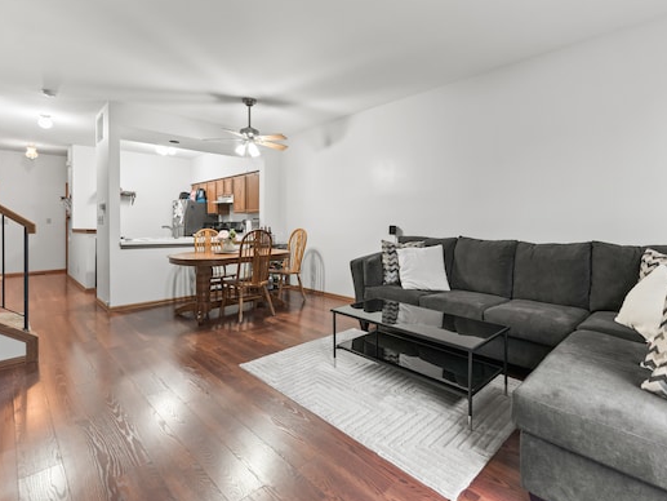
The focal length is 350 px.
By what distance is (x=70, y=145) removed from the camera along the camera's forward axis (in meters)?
6.49

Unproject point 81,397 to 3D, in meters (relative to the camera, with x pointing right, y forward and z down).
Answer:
(-1.51, 2.18, 0.88)

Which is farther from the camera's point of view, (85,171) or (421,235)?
(85,171)

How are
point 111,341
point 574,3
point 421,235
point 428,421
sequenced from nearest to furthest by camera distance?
point 428,421 < point 574,3 < point 111,341 < point 421,235

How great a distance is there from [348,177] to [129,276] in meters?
3.03

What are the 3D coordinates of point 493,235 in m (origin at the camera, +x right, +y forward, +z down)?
(1.57, 3.38, -0.15)

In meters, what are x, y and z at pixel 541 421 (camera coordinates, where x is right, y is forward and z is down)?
(0.74, 1.24, 0.61)

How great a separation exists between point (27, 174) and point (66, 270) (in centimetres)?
198

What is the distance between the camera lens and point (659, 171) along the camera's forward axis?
2470 millimetres

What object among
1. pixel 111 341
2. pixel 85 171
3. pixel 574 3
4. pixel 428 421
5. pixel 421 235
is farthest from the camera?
pixel 85 171

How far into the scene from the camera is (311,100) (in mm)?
4081

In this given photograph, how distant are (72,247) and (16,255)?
4.50ft

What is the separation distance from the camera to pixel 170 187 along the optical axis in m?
7.82

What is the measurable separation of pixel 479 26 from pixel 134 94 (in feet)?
11.8

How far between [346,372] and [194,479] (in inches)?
46.5

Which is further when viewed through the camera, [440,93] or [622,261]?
[440,93]

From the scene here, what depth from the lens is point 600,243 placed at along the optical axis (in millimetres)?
2597

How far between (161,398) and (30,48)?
10.2 feet

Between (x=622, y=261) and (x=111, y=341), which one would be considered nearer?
(x=622, y=261)

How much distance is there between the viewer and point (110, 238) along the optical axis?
14.0ft

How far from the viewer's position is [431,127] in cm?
380

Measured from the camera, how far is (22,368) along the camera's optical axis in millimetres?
2616

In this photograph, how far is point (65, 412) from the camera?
2.01 metres
